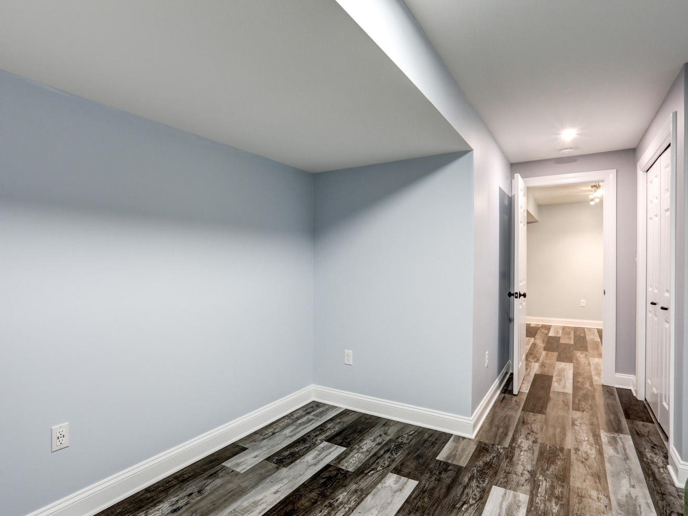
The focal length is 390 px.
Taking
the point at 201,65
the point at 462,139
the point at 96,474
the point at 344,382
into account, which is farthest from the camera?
the point at 344,382

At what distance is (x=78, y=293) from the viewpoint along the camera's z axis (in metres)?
1.85

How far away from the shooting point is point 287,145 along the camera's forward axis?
263 cm

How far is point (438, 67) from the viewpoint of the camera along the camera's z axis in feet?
6.83

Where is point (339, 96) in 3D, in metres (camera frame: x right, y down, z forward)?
(-0.02, -0.76, 1.85)

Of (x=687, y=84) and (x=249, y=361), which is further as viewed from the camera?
(x=249, y=361)

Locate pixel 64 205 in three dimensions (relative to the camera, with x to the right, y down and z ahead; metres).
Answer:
(-1.29, -0.24, 1.81)

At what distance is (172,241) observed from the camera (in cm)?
229

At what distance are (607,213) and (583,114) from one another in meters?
1.48

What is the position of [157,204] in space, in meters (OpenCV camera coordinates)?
(-1.05, -0.30, 2.22)

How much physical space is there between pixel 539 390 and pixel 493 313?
3.19 ft

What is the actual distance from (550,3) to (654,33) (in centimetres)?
64

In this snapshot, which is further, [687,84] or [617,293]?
[617,293]

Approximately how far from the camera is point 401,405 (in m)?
3.02

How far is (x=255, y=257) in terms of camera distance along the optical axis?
2879mm

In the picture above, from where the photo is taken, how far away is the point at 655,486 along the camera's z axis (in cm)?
214

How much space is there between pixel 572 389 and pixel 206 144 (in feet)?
12.7

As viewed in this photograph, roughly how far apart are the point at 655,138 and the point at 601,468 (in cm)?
225

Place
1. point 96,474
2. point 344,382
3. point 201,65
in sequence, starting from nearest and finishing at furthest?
point 201,65, point 96,474, point 344,382

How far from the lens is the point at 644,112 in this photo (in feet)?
9.31

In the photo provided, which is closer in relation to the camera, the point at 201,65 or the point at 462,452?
the point at 201,65

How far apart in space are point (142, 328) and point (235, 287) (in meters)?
0.70

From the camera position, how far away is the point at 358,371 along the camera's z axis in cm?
323
